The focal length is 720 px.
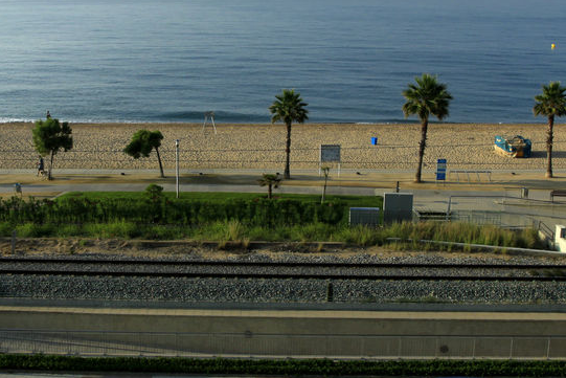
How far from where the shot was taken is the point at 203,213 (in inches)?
1272

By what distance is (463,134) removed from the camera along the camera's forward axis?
64549 mm

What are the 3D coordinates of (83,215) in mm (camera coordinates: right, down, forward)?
(-9077, 1191, 32077)

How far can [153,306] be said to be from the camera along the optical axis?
71.5 ft

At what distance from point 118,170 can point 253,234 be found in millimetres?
19409

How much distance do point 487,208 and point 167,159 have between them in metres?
23.3

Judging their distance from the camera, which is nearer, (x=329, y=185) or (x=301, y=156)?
(x=329, y=185)

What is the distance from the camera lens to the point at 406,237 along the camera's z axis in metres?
30.8

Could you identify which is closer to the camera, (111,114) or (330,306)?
(330,306)

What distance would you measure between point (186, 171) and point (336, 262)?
68.6 ft

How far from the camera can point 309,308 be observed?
21754mm

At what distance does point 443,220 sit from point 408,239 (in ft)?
10.8

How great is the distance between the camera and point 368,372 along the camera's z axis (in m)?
19.0

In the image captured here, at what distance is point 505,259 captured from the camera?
29528mm

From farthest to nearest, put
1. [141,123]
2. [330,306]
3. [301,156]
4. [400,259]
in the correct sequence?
[141,123]
[301,156]
[400,259]
[330,306]

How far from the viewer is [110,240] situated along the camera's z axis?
2956 cm

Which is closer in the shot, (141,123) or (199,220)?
(199,220)

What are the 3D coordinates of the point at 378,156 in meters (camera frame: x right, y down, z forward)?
(6.90, -2.38, 53.97)

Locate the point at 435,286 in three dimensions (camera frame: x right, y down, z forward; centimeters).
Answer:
(502, 323, 2463)

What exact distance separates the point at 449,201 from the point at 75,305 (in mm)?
19207

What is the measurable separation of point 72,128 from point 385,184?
34.0m

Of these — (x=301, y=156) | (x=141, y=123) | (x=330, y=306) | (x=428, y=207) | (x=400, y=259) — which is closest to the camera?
(x=330, y=306)

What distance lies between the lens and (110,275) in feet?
79.9
